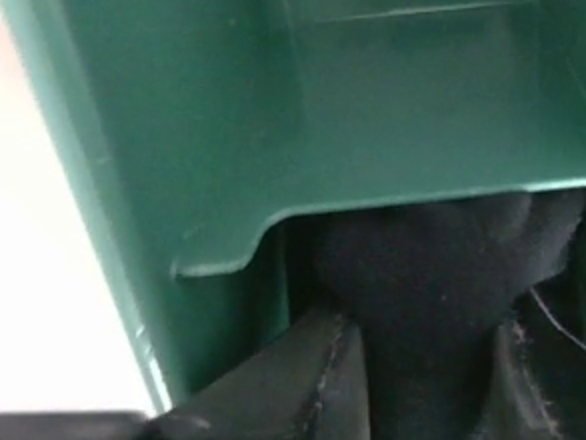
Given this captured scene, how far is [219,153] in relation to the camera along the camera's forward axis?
0.117 metres

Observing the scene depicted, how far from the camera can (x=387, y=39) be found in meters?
0.149

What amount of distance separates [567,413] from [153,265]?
1.94 inches

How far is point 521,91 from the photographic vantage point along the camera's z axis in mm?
122

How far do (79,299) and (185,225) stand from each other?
4.69 inches

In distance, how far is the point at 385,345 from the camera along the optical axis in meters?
0.117

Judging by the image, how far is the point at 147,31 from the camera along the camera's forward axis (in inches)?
3.81

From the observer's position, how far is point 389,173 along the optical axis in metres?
0.110

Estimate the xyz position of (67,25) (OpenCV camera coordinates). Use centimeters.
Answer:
(-2.1, -1.9, 7.9)

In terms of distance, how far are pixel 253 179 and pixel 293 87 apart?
29 millimetres

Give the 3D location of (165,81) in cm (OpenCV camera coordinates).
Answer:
(-1.6, -1.7, 10.1)

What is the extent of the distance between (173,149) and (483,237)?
0.145 ft

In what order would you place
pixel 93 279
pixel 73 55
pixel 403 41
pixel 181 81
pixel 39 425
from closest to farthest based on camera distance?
pixel 39 425
pixel 73 55
pixel 181 81
pixel 403 41
pixel 93 279

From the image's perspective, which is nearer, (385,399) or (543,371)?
(543,371)

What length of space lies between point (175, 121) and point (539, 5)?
83mm

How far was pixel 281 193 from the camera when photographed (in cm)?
11.1

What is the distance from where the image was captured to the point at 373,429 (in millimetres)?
126

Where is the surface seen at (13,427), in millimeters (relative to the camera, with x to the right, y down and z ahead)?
(-12, 9, 38)

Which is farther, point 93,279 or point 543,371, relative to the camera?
point 93,279

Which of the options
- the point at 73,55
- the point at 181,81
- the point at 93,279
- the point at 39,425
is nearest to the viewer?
the point at 39,425

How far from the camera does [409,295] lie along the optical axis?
0.373 ft

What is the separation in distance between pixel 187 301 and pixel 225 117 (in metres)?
0.032
